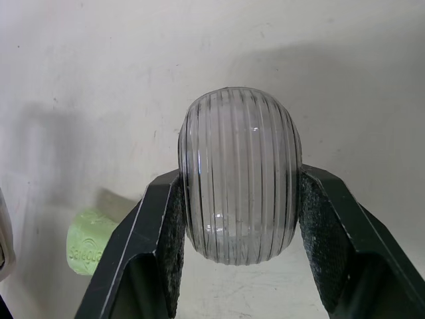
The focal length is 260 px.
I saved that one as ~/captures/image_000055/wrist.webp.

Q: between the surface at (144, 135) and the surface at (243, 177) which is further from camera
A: The surface at (144, 135).
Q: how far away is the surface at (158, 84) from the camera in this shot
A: 18.3 centimetres.
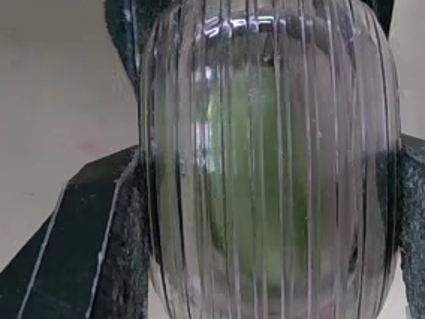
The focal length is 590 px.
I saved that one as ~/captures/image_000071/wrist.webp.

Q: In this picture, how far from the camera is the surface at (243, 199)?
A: 8.7 centimetres.
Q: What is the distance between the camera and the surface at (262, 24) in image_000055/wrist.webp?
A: 13.6 centimetres.
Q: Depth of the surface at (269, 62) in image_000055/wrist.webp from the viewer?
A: 13.0 centimetres.
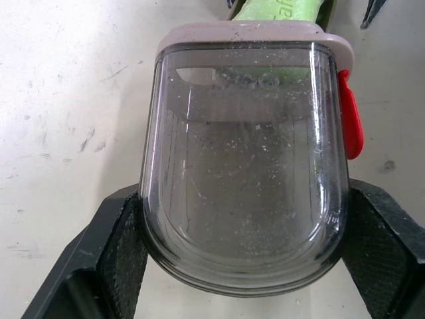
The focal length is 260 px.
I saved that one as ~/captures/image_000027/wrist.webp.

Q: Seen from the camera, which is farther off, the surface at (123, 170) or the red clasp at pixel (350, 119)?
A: The surface at (123, 170).
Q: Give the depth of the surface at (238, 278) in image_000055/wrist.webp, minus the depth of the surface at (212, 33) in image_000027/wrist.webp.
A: 3.7 centimetres.
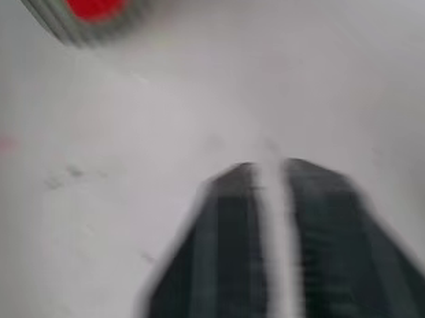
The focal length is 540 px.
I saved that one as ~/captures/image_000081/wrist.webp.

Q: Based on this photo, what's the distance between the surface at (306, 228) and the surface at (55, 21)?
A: 13.0 centimetres.
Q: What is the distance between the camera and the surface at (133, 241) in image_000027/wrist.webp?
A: 7.8 centimetres.
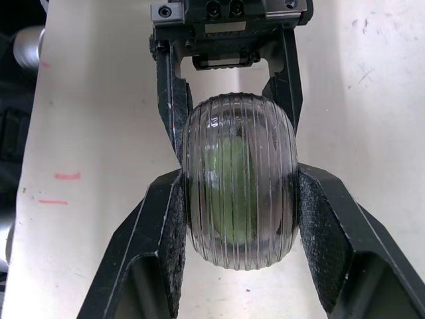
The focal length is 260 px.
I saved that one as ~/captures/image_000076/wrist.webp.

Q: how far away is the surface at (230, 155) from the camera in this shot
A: 8.4 centimetres.
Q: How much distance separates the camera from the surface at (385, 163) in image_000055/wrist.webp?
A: 9.2 centimetres.
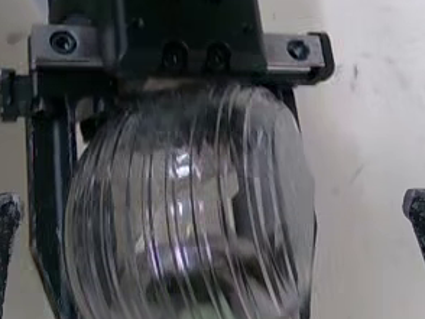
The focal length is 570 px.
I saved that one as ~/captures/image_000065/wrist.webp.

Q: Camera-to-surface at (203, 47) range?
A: 11.8 centimetres.
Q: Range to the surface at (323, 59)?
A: 14.3 centimetres.
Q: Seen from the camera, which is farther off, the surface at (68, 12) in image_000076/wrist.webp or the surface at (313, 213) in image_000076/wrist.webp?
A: The surface at (68, 12) in image_000076/wrist.webp.
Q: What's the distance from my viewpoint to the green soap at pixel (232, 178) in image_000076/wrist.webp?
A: 8.3 centimetres.
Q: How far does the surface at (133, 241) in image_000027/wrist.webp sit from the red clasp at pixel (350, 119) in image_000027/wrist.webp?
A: 8.4 centimetres.
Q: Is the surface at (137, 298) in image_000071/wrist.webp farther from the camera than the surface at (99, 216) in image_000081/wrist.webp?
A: Nope.
